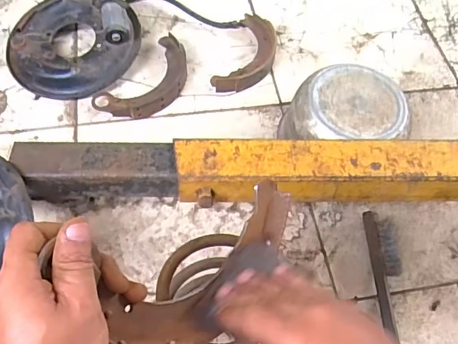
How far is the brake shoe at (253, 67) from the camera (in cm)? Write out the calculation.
Edges: (258, 15), (217, 92)
Physical size across the line of sight ≈ 18.3 cm
Size in pixels = sqrt((258 - 217)^2 + (92 - 15)^2) = 87 px
Focal length ≈ 450 px
Distance from the camera = focal length * physical size / size in pixels = 450 * 18.3 / 87 = 94.7 cm
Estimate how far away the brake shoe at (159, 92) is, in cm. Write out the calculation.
Edges: (97, 110), (178, 41)
Physical size across the line of sight ≈ 21.3 cm
Size in pixels = sqrt((178 - 97)^2 + (110 - 41)^2) = 106 px
Distance from the camera = focal length * physical size / size in pixels = 450 * 21.3 / 106 = 90.4 cm
